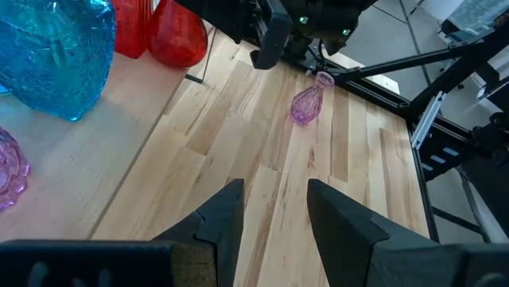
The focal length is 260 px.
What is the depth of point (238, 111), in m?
0.511
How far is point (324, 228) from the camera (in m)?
0.087
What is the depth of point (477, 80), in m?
3.523
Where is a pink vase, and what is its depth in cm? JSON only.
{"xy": [306, 103], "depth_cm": 51.7}
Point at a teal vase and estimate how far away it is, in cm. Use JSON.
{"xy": [57, 32], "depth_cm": 16.2}
